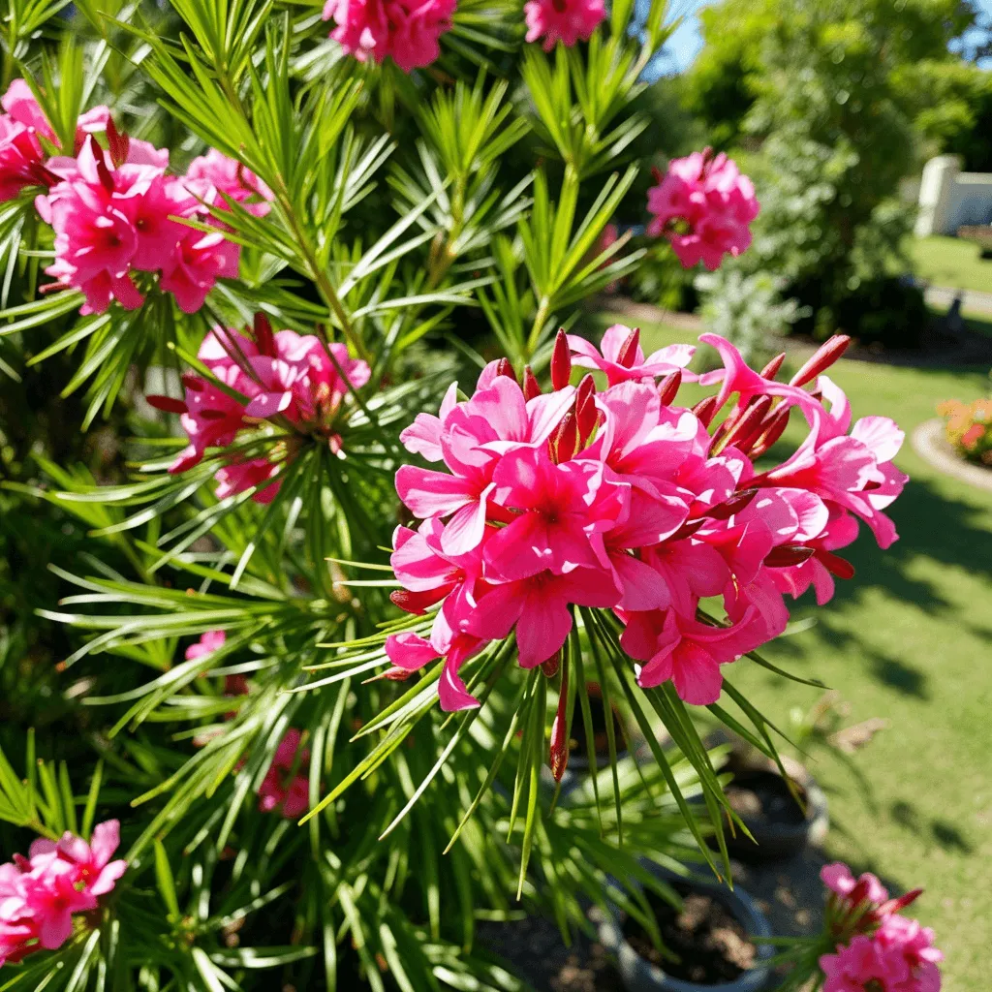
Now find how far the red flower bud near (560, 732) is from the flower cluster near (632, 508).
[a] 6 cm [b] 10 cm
b
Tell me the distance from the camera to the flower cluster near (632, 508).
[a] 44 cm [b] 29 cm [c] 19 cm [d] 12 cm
a
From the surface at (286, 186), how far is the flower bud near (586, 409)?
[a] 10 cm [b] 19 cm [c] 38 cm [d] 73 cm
b
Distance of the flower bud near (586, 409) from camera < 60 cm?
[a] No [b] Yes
b
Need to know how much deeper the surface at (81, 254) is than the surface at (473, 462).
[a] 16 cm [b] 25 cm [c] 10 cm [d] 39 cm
c
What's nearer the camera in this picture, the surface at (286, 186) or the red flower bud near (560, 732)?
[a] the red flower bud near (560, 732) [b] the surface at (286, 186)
a
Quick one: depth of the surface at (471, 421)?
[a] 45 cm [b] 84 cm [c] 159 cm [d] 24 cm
a
